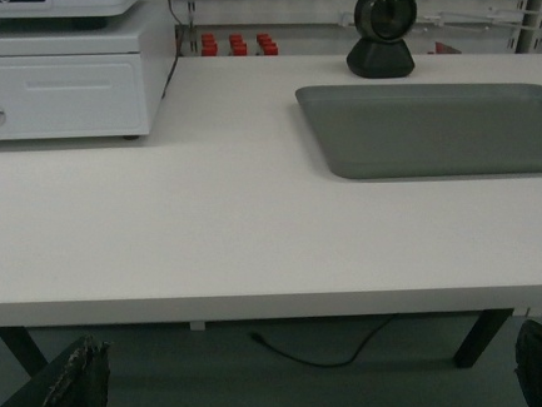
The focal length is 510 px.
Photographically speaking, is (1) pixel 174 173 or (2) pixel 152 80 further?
(2) pixel 152 80

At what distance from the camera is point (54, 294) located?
12.78 inches

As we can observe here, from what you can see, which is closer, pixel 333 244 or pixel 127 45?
pixel 333 244

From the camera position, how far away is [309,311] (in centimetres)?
33.6

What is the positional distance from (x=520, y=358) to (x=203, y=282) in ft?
0.844

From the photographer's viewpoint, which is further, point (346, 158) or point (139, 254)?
point (346, 158)

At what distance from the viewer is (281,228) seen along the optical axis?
1.323 feet

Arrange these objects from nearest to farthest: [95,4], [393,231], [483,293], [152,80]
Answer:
[483,293]
[393,231]
[95,4]
[152,80]

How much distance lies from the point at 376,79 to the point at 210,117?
0.316 metres

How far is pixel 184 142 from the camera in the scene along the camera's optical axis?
570 millimetres

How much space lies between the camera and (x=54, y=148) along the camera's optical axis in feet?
1.803

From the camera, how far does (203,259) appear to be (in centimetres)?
36.2

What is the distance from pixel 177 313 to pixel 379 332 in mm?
1186

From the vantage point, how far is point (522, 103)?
70.1 cm

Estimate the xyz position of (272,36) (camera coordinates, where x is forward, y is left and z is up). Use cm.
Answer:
(145.3, -0.1, 47.1)

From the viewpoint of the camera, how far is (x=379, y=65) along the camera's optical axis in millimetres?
822

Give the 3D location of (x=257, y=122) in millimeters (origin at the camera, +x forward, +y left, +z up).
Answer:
(637, 18, 102)

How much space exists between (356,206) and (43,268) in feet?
0.832

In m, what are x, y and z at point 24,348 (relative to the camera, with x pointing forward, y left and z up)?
(1.099, 0.554, -0.326)

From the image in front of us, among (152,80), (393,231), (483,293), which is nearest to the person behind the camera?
(483,293)

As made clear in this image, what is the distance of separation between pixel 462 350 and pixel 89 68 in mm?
1149

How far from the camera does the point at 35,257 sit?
1.195 ft

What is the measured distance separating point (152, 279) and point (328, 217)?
0.156 meters
